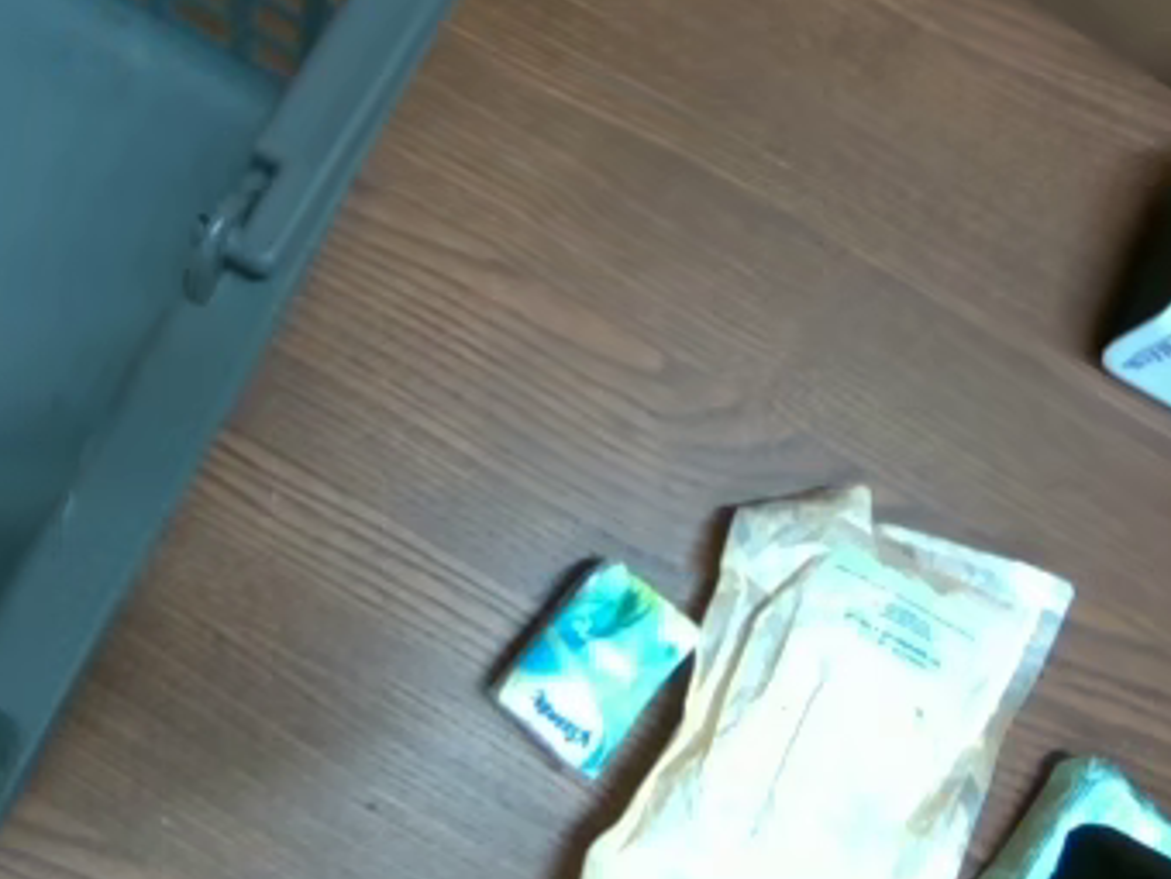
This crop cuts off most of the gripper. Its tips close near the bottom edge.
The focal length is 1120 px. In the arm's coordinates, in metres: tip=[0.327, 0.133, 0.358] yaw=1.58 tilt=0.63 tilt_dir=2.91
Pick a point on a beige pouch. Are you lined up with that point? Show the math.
Beige pouch: pixel (773, 870)
Spot straight below the gripper: (340, 698)
Gap right in the picture ~ 0.168 m
Gap up in the picture ~ -0.066 m
Picture right, in the arm's axes = (cos(yaw), sin(yaw)) = (cos(1.58), sin(1.58)) = (-0.009, 1.000)
Picture up, in the arm's axes = (-sin(yaw), cos(yaw)) = (-1.000, -0.009)
Move = gap right * picture right + gap up * picture up = 0.168 * (-0.009, 1.000) + (-0.066) * (-1.000, -0.009) = (0.064, 0.169) m
New position = tip + move = (0.327, 0.133) + (0.064, 0.169) = (0.391, 0.302) m
Length of the move = sqrt(0.064**2 + 0.169**2) = 0.181 m
Lined up (within 0.02 m)? 0.181 >= 0.02, so no
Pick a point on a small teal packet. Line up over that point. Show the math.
Small teal packet: pixel (611, 646)
Spot straight below the gripper: (340, 698)
Gap right in the picture ~ 0.103 m
Gap up in the picture ~ 0.021 m
Picture right, in the arm's axes = (cos(yaw), sin(yaw)) = (cos(1.58), sin(1.58)) = (-0.009, 1.000)
Picture up, in the arm's axes = (-sin(yaw), cos(yaw)) = (-1.000, -0.009)
Move = gap right * picture right + gap up * picture up = 0.103 * (-0.009, 1.000) + 0.021 * (-1.000, -0.009) = (-0.022, 0.103) m
New position = tip + move = (0.327, 0.133) + (-0.022, 0.103) = (0.305, 0.236) m
Length of the move = sqrt((-0.022)**2 + 0.103**2) = 0.105 m
Lined up before the move (within 0.02 m)? 0.105 >= 0.02, so no
